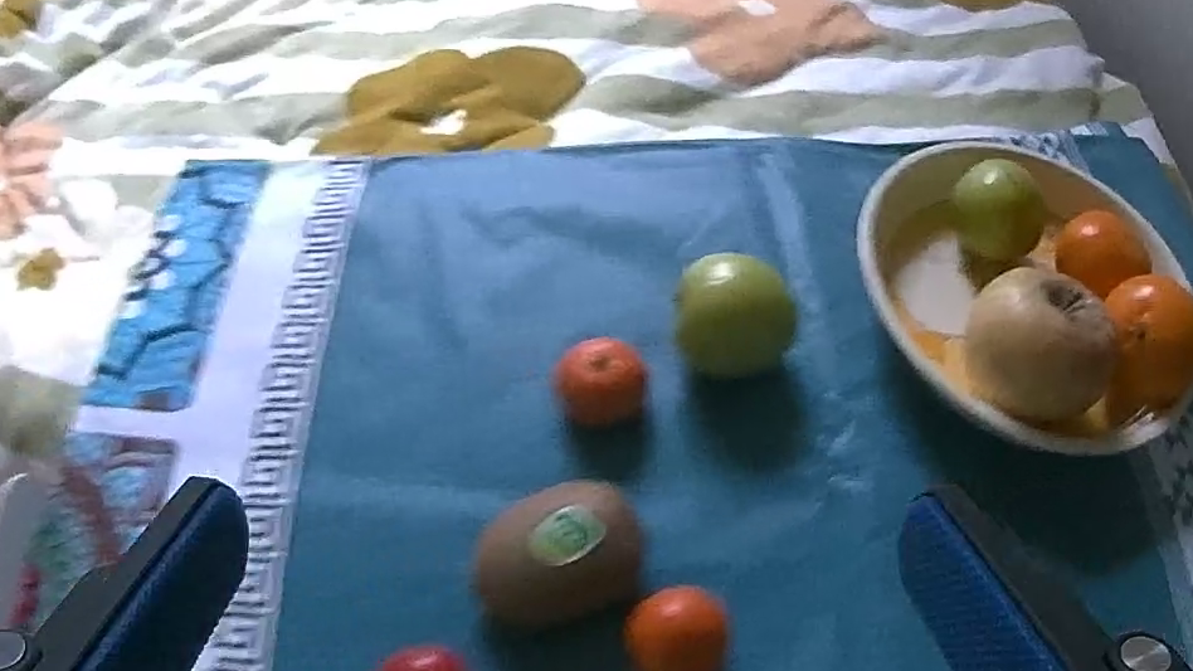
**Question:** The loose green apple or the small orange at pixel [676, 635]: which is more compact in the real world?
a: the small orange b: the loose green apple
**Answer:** a: the small orange

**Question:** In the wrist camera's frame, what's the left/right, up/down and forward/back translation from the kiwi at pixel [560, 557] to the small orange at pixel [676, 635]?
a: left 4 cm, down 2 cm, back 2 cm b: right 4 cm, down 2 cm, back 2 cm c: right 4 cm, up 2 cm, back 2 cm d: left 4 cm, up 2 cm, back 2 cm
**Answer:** b: right 4 cm, down 2 cm, back 2 cm

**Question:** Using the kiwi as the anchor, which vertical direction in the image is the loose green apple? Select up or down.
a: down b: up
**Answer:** b: up

